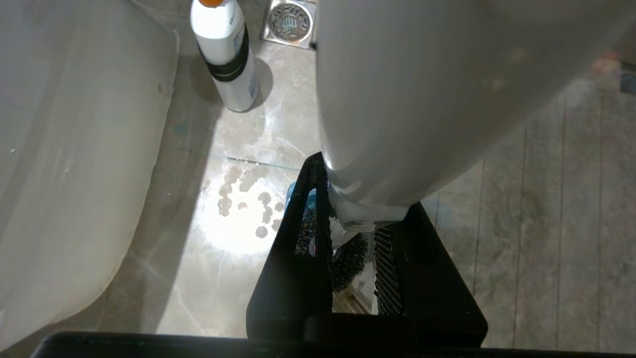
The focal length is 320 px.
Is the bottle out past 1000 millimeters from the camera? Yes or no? No
